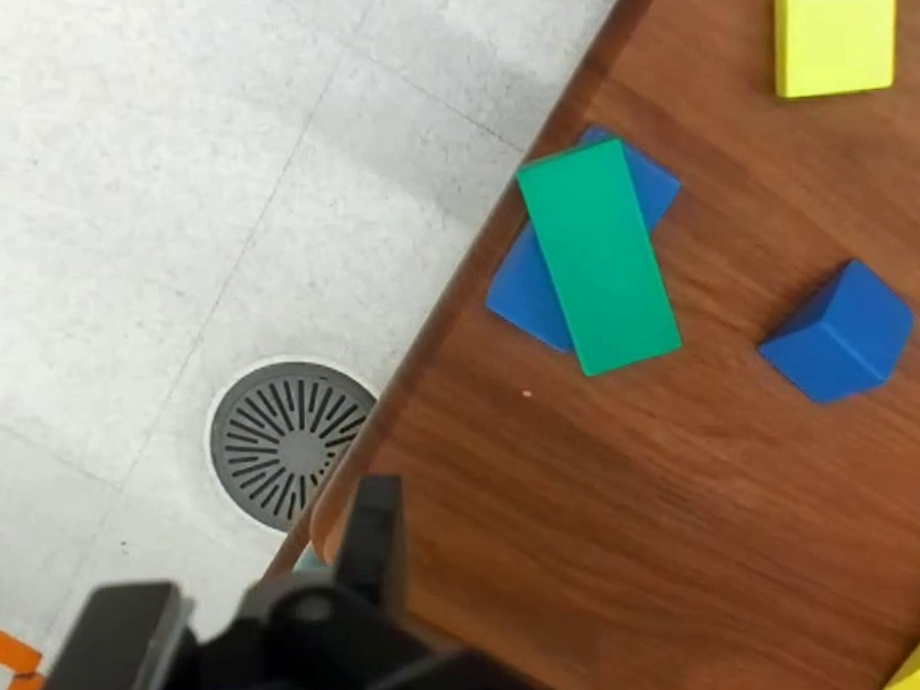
<question>Along the image's horizontal, which way should someone push the green block at (x=579, y=193) to move it toward the blue block at (x=839, y=345), right or left?</question>
<answer>Right</answer>
<question>Moving the center of a region of interest from the green block at (x=579, y=193) over to the blue block at (x=839, y=345), is the horizontal move to the left or right?</question>
<answer>Right</answer>
<question>If you crop this photo from the top edge downward, is the green block at (x=579, y=193) the last of the two to be cut away, compared with the blue block at (x=839, y=345)?</question>
<answer>No</answer>
